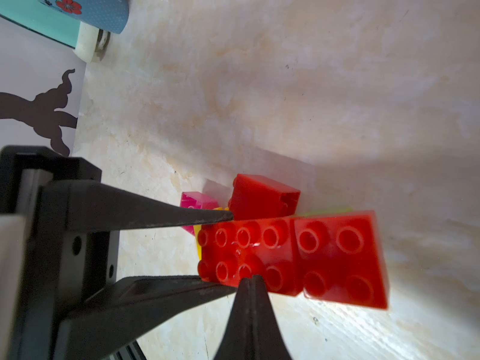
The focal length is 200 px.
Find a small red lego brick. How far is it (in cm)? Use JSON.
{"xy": [262, 198], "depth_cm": 13.6}
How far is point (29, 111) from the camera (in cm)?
47.6
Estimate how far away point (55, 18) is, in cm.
34.7
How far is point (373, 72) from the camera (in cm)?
13.0
